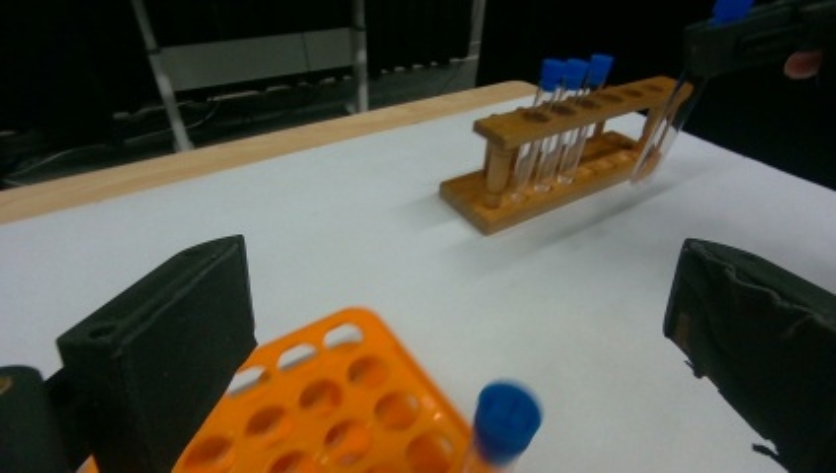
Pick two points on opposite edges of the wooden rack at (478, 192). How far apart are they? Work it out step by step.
Actual span ≈ 19.5 cm
Edges: (440, 194), (690, 95)
Apparent span = √((690 - 440)² + (194 - 95)²) = 269 px
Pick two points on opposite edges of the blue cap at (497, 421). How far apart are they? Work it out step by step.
Actual span ≈ 1.4 cm
Edges: (477, 417), (534, 430)
Apparent span = √((534 - 477)² + (430 - 417)²) = 58 px
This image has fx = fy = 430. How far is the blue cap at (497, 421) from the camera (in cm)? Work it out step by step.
Distance from the camera = focal length · actual span / apparent span = 430 · 1.4 / 58 = 10.4 cm
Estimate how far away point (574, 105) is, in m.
0.349
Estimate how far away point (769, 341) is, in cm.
6.4
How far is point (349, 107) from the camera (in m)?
2.038
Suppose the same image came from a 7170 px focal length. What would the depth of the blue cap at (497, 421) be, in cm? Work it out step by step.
Distance from the camera = focal length · actual span / apparent span = 7170 · 1.4 / 58 = 173.1 cm
